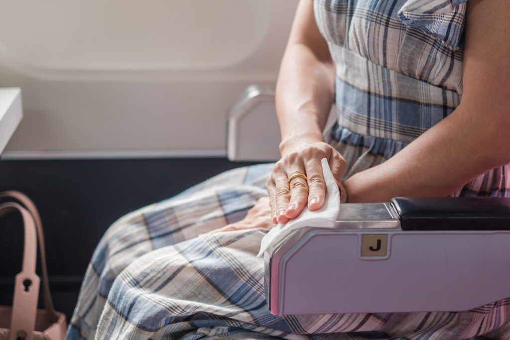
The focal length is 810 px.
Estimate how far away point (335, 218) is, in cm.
113.6
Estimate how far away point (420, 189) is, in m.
1.368
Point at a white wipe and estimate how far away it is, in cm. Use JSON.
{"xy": [308, 215], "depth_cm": 116.5}
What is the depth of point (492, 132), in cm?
125.1
